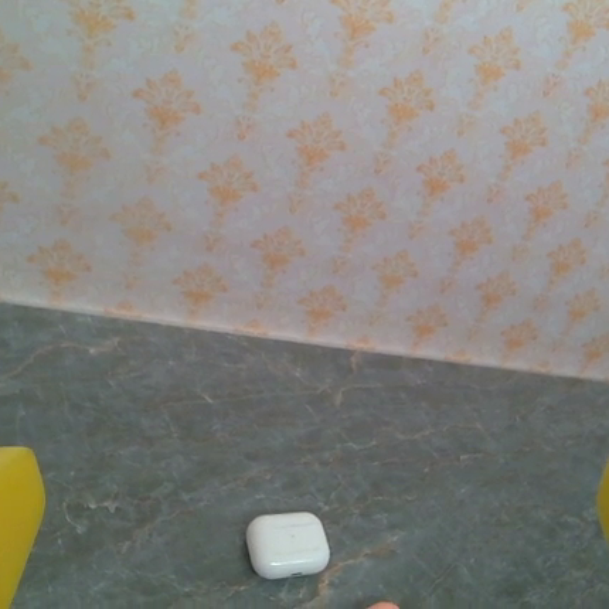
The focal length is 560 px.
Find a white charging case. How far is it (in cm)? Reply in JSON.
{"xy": [286, 544], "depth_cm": 39.6}
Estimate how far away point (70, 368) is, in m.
0.494
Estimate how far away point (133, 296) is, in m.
0.593
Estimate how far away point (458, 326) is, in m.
0.714
